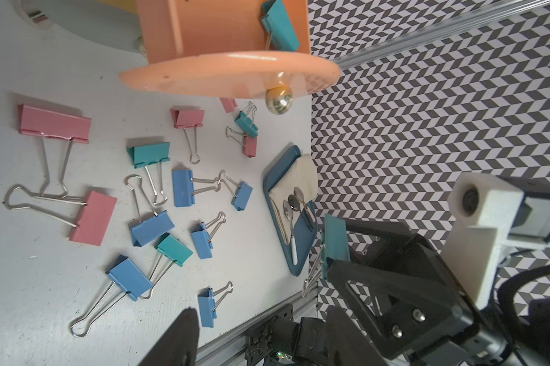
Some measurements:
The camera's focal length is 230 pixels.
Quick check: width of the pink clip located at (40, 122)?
Roughly 2.4cm.
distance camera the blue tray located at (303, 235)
Roughly 73.2cm.
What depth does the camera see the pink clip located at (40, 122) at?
Roughly 21.7cm.
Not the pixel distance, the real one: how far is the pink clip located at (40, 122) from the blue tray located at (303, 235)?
Roughly 67.1cm.
